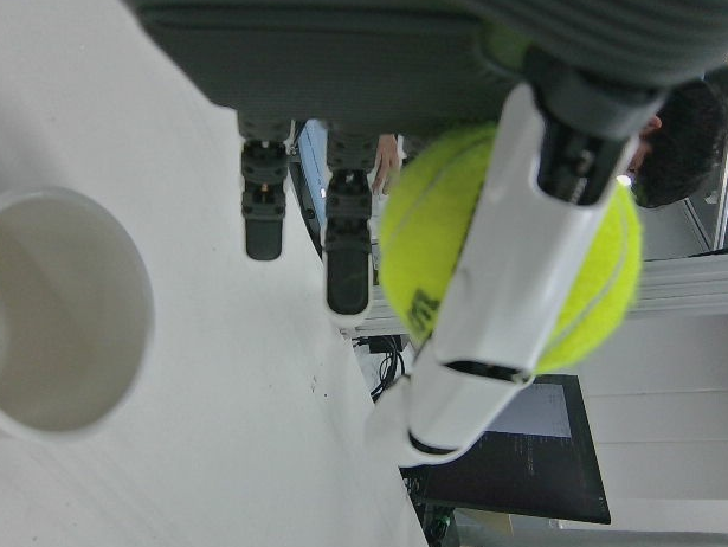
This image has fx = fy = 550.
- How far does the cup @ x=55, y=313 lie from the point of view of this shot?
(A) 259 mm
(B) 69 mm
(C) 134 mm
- (A)
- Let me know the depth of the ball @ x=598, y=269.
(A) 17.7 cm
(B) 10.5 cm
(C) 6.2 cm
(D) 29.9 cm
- (B)
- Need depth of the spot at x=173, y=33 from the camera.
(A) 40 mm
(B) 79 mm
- (B)
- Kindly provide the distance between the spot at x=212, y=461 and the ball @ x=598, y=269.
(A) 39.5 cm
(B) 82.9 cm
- (A)
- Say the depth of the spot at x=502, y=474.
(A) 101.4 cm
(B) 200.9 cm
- (A)
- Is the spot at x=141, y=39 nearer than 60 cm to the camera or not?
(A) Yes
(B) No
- (A)
